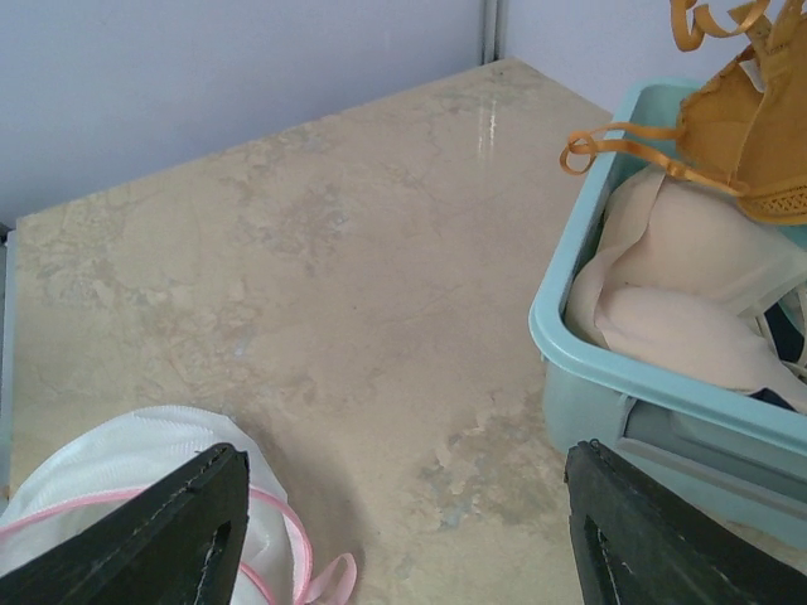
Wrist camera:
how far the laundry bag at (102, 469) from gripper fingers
10.3 inches
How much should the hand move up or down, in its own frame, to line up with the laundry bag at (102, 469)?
5.5 inches down
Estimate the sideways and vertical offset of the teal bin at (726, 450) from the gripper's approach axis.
5.5 inches right, 3.2 inches down
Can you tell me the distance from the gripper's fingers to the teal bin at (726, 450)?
7.3 inches
